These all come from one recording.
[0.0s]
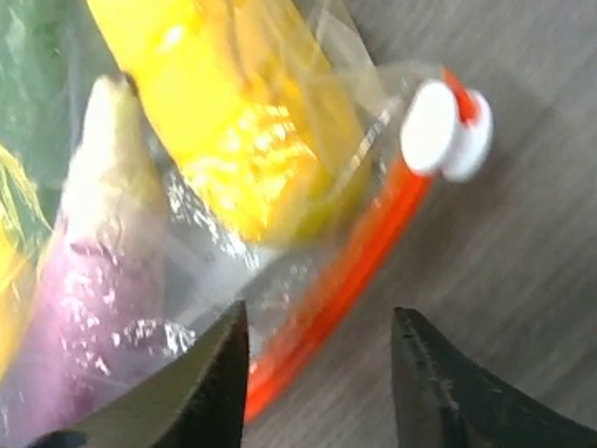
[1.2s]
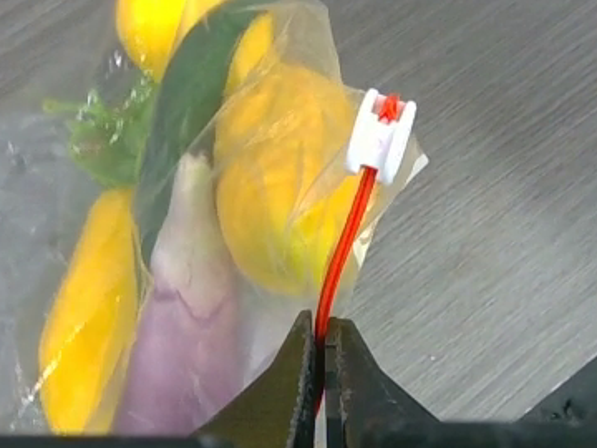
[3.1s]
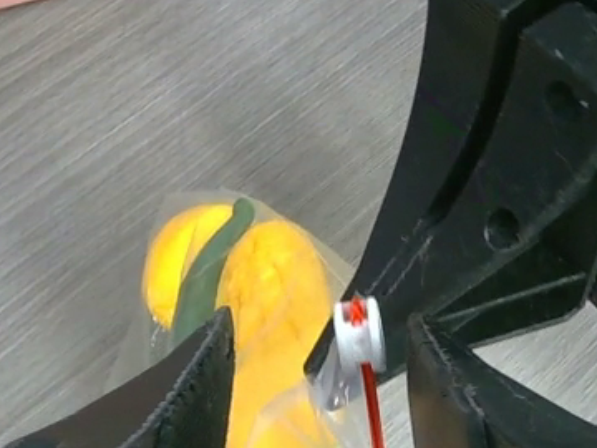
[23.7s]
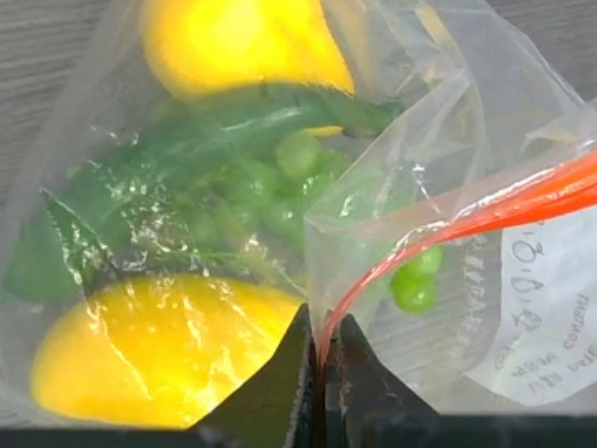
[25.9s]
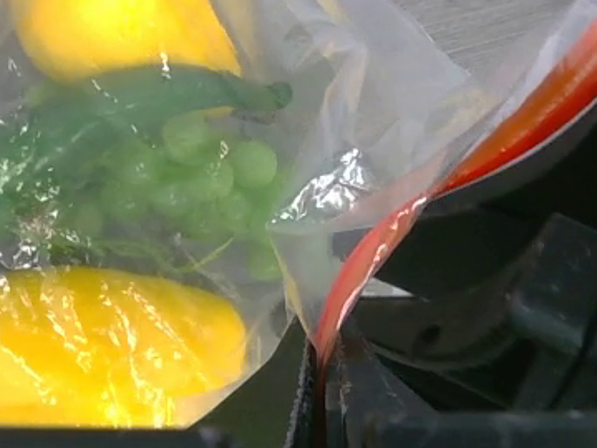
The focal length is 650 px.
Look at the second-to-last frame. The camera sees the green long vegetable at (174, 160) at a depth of 265 millimetres.
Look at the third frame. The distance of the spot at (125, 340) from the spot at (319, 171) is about 155 millimetres.
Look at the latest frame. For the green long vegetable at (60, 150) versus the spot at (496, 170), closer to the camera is the spot at (496, 170).
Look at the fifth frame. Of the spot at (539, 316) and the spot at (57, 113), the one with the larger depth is the spot at (57, 113).
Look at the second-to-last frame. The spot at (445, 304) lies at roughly 301 millimetres from the camera.
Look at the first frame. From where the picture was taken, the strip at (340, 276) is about 147 millimetres away.
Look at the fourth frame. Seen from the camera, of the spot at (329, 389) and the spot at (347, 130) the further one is the spot at (347, 130).
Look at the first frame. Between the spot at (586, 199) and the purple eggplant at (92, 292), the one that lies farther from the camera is the purple eggplant at (92, 292).
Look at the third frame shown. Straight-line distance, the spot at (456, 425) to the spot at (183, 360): 46 millimetres.
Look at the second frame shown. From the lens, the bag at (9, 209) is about 343 millimetres away.
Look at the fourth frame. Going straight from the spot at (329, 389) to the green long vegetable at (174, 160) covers 184 millimetres.
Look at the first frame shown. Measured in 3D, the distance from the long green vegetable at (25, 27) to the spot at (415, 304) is 127 millimetres.
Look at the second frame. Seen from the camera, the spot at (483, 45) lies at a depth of 374 millimetres.
